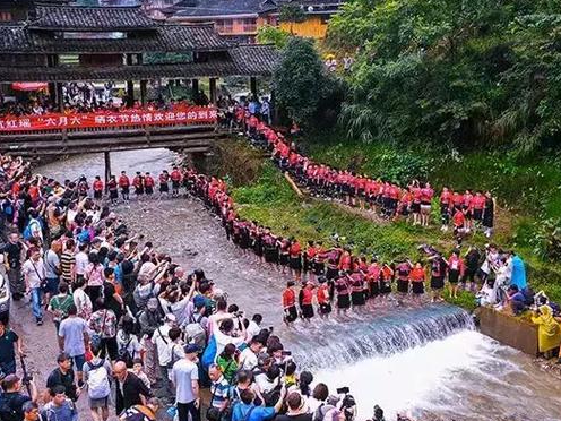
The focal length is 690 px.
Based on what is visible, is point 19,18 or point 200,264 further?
point 19,18

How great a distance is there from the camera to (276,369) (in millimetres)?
9550

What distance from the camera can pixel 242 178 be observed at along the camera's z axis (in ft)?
105

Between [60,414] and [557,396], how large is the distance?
34.2 ft

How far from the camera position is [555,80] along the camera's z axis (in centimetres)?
2262

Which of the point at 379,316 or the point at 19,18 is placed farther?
the point at 19,18

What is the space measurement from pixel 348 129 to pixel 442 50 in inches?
219

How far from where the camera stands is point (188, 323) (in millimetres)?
11966

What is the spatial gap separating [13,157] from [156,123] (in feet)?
21.5

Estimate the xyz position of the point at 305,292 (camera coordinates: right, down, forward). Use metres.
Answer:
(0.63, 2.02, 17.01)

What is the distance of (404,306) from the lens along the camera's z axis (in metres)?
18.2

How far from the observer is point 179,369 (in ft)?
32.4

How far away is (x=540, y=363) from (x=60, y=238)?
450 inches

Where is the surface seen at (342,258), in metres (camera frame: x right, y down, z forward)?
(1.68, 1.31, 18.76)

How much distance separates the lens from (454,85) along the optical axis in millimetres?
26564

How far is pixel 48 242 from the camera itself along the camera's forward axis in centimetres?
1836

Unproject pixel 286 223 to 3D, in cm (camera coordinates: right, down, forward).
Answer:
(24, 49, 2604)

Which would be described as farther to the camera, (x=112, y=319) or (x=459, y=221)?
(x=459, y=221)

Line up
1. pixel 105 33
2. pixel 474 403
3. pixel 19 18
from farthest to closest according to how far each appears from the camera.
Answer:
pixel 19 18 → pixel 105 33 → pixel 474 403

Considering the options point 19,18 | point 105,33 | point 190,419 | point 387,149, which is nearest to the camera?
point 190,419

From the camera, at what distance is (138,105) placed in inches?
1404

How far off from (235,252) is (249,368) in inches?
538

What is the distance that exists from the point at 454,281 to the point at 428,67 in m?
12.5
